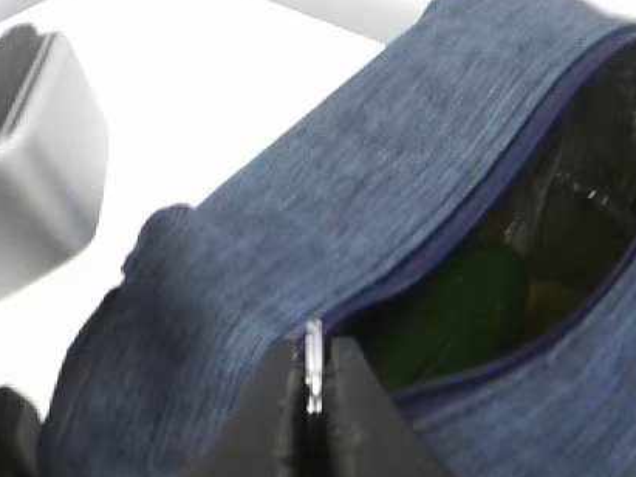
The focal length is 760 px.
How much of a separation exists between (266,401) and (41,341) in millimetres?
350

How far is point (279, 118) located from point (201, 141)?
56 millimetres

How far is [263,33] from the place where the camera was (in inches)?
24.35

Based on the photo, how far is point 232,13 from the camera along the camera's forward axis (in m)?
0.651

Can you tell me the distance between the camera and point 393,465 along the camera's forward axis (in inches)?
3.23

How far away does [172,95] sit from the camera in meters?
0.572

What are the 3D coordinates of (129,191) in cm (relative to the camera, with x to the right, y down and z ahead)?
(-12.3, -3.1, 49.6)

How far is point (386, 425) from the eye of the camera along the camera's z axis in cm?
9.0

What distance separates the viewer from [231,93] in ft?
1.846

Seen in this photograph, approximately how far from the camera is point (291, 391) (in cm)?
9.8

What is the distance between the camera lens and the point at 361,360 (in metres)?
0.108

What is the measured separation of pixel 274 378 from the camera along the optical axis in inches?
3.98

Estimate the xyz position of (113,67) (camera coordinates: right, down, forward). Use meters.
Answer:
(-0.165, -0.138, 0.613)

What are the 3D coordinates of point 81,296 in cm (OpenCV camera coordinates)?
(-13.4, 3.3, 43.2)
